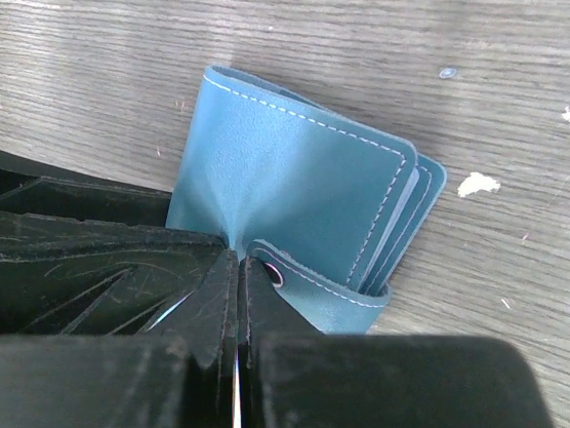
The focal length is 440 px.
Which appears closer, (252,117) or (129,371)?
(129,371)

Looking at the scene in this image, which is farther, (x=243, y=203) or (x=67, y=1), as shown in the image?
(x=67, y=1)

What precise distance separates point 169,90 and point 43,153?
0.282ft

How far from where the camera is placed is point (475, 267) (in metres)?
0.139

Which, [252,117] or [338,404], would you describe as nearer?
[338,404]

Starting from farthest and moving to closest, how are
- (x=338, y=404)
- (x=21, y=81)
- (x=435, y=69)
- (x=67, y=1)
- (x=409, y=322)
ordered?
(x=21, y=81), (x=67, y=1), (x=409, y=322), (x=435, y=69), (x=338, y=404)

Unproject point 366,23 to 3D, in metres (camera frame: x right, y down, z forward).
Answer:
(0.023, -0.055, 0.131)

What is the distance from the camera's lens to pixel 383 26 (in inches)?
5.09

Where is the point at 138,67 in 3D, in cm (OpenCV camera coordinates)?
(-5.7, -5.7, 16.9)

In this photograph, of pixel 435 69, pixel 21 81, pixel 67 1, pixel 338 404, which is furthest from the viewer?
pixel 21 81

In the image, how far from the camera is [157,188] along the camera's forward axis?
183 millimetres

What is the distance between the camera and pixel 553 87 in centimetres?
11.8

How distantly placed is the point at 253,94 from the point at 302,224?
0.136 ft

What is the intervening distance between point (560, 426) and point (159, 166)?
0.165 m

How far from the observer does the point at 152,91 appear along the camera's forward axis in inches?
6.68

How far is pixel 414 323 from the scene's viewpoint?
15.3cm

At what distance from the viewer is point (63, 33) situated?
0.180 m

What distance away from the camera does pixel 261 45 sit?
0.146m

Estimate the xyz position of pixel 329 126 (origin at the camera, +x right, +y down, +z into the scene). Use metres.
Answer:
(0.012, -0.024, 0.125)

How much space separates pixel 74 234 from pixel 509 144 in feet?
0.393

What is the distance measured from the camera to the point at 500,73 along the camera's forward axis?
0.121 meters

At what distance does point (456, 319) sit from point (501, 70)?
76 millimetres
